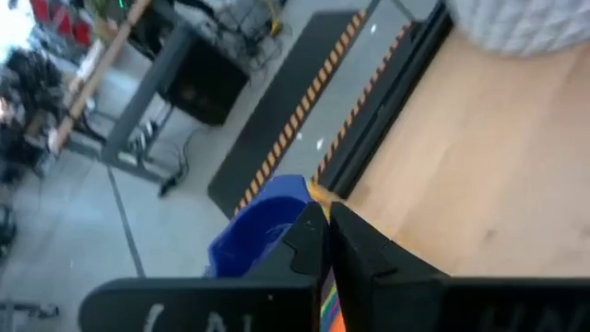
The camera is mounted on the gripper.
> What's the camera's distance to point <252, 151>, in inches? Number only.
74.4
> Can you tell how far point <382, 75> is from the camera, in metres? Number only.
0.314
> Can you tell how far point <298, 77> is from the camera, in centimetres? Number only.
189.8
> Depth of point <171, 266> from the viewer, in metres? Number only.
1.938
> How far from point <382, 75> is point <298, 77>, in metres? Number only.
1.658
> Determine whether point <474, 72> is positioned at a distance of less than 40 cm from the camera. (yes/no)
Yes.
